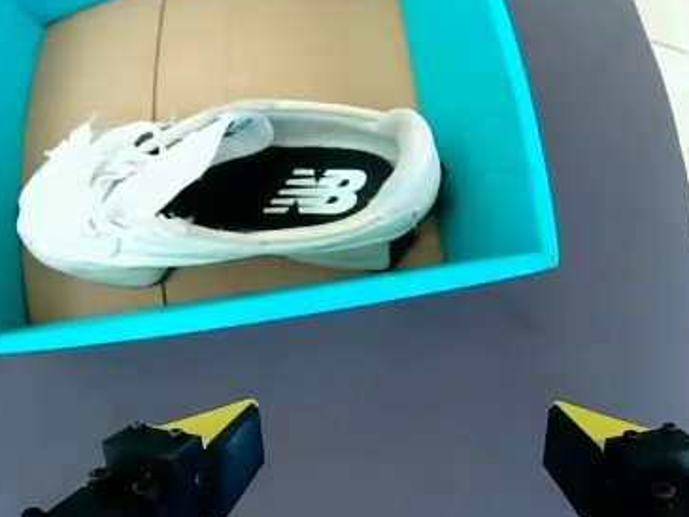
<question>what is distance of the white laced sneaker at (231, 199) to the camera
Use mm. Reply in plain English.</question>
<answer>The white laced sneaker at (231, 199) has a depth from the camera of 226mm.</answer>
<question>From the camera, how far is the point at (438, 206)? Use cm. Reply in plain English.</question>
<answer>The distance between the lens and the point at (438, 206) is 28.1cm.</answer>
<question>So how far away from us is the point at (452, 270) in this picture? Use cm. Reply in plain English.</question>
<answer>In camera coordinates, the point at (452, 270) has a depth of 15.0cm.</answer>
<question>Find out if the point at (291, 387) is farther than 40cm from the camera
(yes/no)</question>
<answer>no</answer>
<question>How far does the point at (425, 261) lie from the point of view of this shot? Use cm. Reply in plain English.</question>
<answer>From where the picture was taken, the point at (425, 261) is about 28.5cm away.</answer>
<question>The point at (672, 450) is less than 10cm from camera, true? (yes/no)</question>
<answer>yes</answer>
